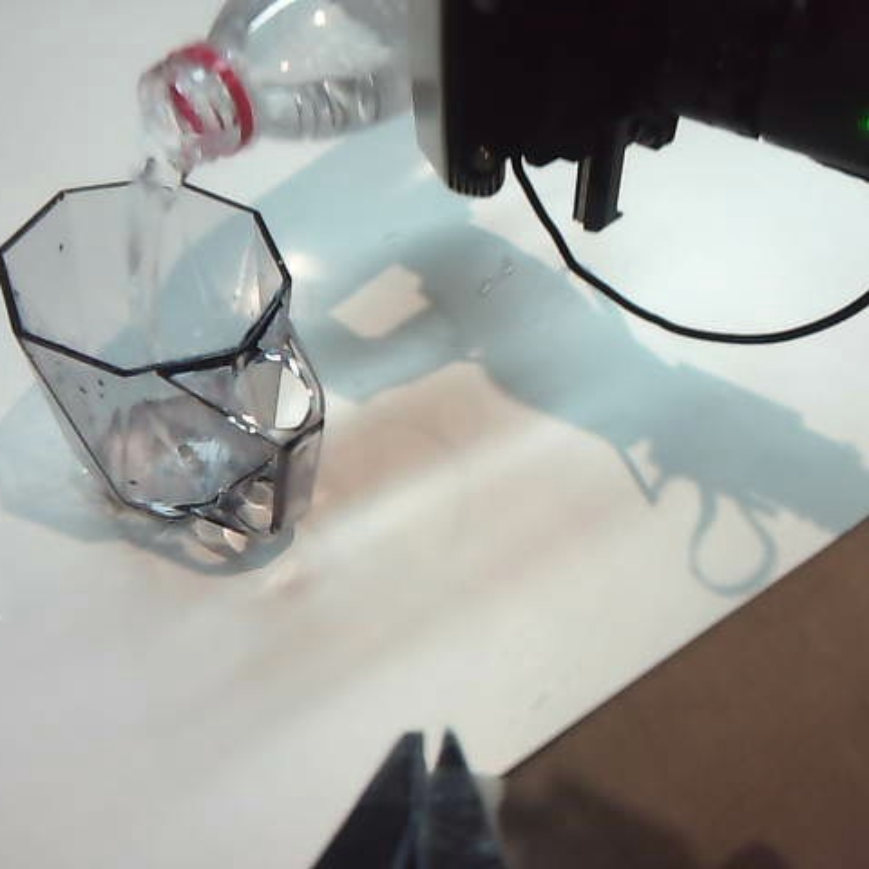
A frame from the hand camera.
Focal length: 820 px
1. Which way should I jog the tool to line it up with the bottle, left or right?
left
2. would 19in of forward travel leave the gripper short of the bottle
No.
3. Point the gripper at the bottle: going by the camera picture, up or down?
up
